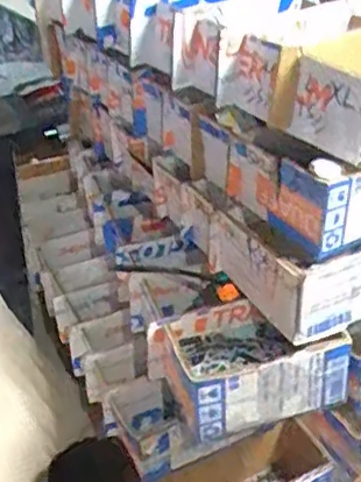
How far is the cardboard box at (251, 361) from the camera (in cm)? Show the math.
Opposite edges: (168, 386), (348, 334)
Physical size ≈ 17.4 cm
Size in the image = √((348 - 168)² + (386 - 334)²) = 187 px
Focal length ≈ 680 px
Depth = focal length × physical size / size in the image = 680 × 17.4 / 187 = 63.3 cm
